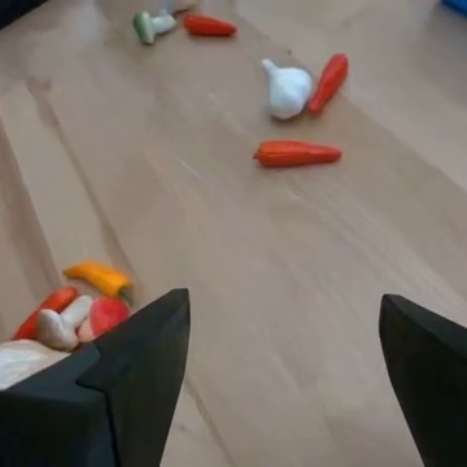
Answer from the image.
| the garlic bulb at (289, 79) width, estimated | 3.0 centimeters |
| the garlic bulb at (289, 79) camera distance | 28.3 centimeters |
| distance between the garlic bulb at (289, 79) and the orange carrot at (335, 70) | 3.9 centimeters |
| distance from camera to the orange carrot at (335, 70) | 29.9 centimeters |
